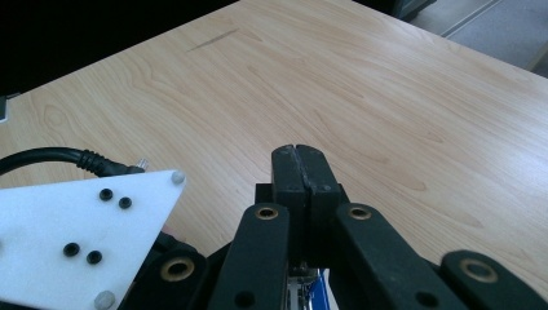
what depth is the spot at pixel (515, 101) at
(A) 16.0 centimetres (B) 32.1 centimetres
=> (B)
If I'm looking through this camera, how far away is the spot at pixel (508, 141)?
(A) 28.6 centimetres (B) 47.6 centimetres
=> (A)
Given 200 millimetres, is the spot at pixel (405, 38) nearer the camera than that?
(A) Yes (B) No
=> (B)
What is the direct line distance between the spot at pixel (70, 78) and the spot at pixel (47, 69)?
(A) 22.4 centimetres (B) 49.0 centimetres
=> (A)
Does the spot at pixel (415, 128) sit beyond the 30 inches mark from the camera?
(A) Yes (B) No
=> (B)
